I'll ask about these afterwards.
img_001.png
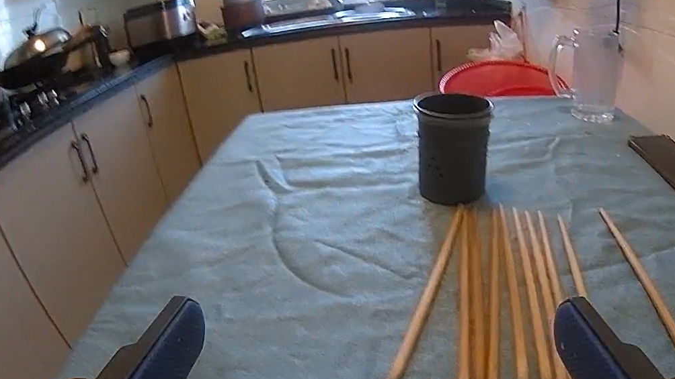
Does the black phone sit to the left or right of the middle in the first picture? right
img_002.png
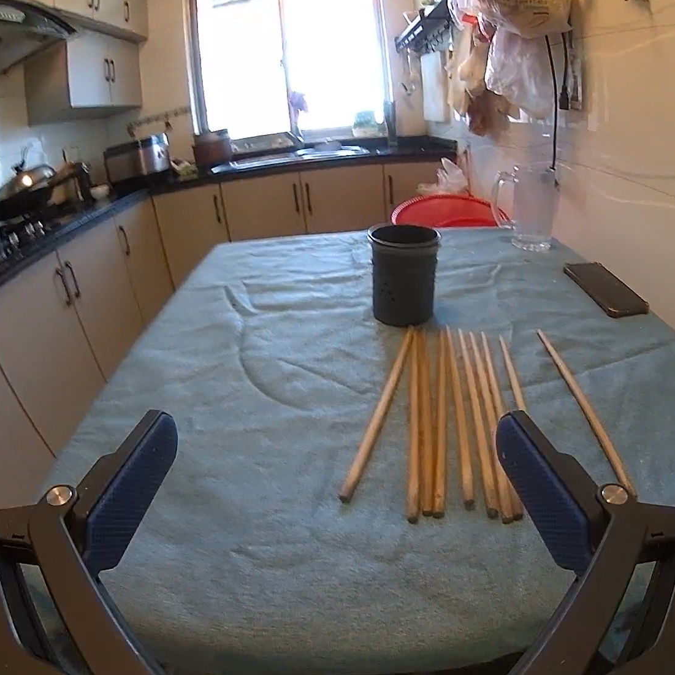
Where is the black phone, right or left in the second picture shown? right
